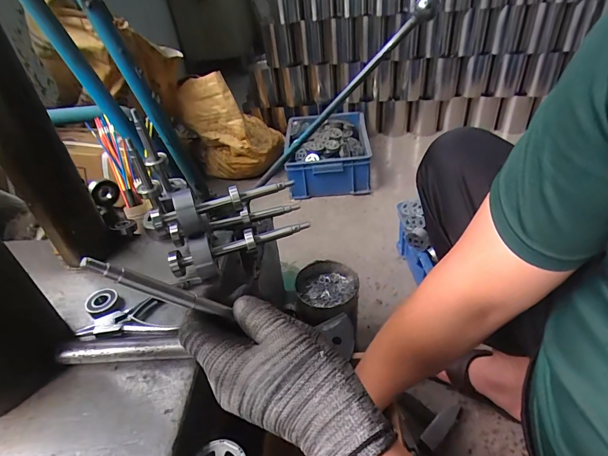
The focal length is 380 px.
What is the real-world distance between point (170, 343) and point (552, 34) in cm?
174.0

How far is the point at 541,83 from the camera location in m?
1.53

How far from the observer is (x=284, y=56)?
1702 millimetres

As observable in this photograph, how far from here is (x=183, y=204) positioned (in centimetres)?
40.5

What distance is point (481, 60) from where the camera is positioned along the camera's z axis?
1529 mm

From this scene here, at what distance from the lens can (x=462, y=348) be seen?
0.41 m

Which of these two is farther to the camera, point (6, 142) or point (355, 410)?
point (6, 142)

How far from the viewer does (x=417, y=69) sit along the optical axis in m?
1.61

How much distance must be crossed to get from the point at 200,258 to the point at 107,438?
0.599 ft

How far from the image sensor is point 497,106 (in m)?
1.63

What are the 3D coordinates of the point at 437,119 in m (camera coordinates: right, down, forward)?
(0.587, -0.480, 1.674)

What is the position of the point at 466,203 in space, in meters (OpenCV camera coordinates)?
(0.227, -0.034, 0.532)

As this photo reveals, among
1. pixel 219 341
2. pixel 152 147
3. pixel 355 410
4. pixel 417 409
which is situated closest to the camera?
pixel 355 410

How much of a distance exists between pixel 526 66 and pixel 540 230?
1559mm

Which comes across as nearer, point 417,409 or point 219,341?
point 219,341

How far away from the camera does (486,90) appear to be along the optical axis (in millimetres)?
1594

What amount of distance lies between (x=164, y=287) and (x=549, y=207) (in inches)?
11.35

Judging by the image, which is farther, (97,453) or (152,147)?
(152,147)

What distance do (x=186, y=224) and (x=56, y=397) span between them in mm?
199

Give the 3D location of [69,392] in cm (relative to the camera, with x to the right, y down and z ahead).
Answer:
(-21.6, 15.2, 35.1)

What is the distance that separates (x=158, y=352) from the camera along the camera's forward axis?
358mm

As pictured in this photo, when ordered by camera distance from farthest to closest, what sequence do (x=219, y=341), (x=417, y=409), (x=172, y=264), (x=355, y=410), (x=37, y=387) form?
(x=417, y=409), (x=172, y=264), (x=37, y=387), (x=219, y=341), (x=355, y=410)

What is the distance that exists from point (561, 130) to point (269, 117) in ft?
5.34
